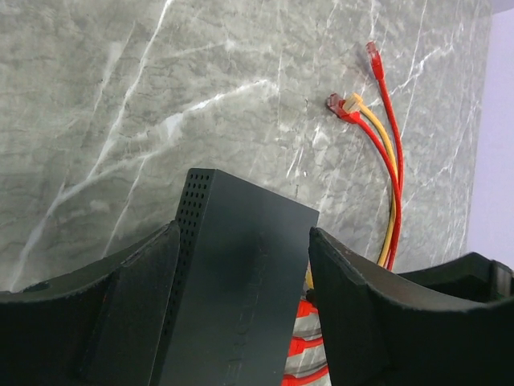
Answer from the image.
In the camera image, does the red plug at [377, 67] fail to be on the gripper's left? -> Yes.
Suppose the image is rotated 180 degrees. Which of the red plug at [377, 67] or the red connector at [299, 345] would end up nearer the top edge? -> The red connector.
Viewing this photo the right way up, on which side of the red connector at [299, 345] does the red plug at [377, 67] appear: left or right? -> Right.
